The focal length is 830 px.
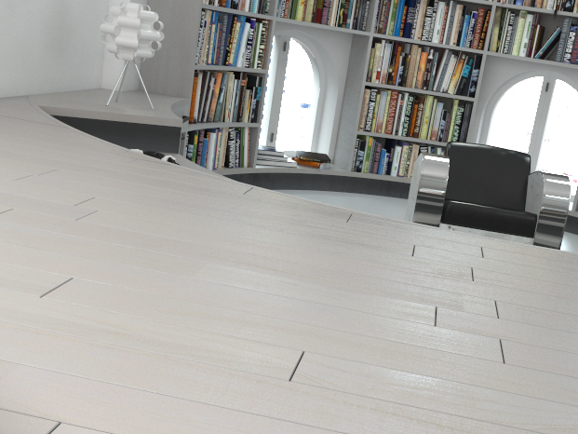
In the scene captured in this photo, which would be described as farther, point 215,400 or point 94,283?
point 94,283

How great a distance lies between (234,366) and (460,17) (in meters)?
5.77

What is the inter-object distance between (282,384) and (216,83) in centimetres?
462

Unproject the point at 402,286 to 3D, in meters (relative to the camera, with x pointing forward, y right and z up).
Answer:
(1.83, 0.25, -0.15)

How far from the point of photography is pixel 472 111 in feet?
21.7

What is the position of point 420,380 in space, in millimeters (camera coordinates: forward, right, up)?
(1323, 212, -264)

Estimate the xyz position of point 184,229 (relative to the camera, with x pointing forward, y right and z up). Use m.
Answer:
(2.05, -0.26, -0.03)

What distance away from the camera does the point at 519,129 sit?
30.0 m

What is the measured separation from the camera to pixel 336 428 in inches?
44.0

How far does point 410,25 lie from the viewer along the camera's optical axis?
6.56m

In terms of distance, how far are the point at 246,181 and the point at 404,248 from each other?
4024 millimetres

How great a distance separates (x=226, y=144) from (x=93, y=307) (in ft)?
15.0

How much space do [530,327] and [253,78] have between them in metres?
4.61

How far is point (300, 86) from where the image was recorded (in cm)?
2676

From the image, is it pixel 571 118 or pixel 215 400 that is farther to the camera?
pixel 571 118

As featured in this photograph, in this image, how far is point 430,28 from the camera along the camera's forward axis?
660 centimetres

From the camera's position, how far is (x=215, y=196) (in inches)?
97.8

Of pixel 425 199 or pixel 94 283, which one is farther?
pixel 425 199

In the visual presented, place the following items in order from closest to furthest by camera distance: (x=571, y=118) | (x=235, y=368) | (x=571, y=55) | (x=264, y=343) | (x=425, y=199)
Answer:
(x=235, y=368) < (x=264, y=343) < (x=425, y=199) < (x=571, y=55) < (x=571, y=118)

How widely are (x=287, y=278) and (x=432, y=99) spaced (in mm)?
5153

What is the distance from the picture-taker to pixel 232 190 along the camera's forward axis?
2602mm

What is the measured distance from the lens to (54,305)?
1.42 meters

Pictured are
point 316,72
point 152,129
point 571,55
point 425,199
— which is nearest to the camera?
point 152,129
